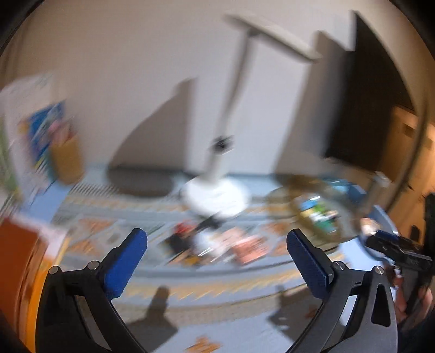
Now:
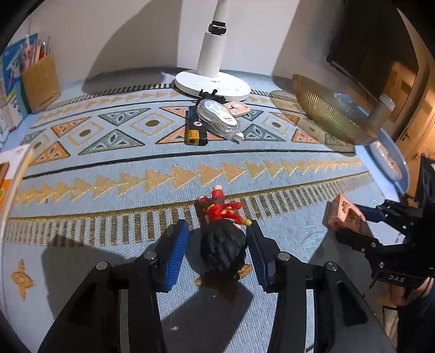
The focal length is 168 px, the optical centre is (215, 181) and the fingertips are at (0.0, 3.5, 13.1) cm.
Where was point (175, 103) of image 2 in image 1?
[183, 219]
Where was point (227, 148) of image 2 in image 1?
[216, 270]
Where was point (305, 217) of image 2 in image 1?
[266, 318]
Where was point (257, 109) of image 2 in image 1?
[250, 224]
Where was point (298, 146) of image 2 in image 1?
[277, 259]
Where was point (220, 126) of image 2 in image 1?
[211, 255]
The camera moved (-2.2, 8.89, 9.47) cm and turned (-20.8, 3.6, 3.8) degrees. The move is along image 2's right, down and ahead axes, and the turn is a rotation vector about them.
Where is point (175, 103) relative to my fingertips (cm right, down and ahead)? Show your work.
Match in image 1: (183, 219)
Lens distortion: too large to triangulate
Depth by eye: about 24.3 cm
Right of the camera: about -6.4 cm
Down from the camera: about -12.6 cm
Offset = (right, down, depth) - fingertips = (-6.4, -12.6, 24.3) - (0.0, 3.5, 13.1) = (-6.4, -16.1, 11.2) cm
Would closing now pinch that exact spot? no
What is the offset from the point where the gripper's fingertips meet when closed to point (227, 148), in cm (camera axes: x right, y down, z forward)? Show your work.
Match in image 1: (216, 270)
Lens distortion: too large to triangulate
Depth by eye: about 19.6 cm
Right of the camera = (x - centre x) * depth / focal length = (227 - 215) * 19.6 / 168 = 1.4 cm
Down from the camera = (y - centre y) * depth / focal length = (148 - 181) * 19.6 / 168 = -3.9 cm
Offset = (right, down, depth) - fingertips = (1.4, -3.9, 19.6) - (0.0, 3.5, 13.1) = (1.4, -7.4, 6.5) cm
Would closing now pinch that exact spot? no
